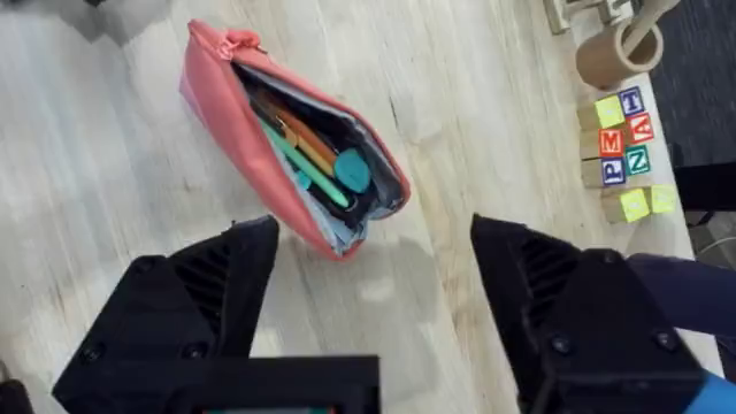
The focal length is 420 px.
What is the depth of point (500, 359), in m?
0.449
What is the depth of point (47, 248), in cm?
36.2
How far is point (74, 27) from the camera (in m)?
0.368
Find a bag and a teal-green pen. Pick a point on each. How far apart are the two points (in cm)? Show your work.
Bag: pixel (219, 104), depth ≈ 32.4 cm
Teal-green pen: pixel (313, 174), depth ≈ 37.3 cm
Gap across the image ≈ 8.3 cm
Depth gap = 37.3 − 32.4 = 4.9 cm
Total distance = √(gap across the image² + depth gap²) = √(8.3² + 4.9²) = 9.6 cm
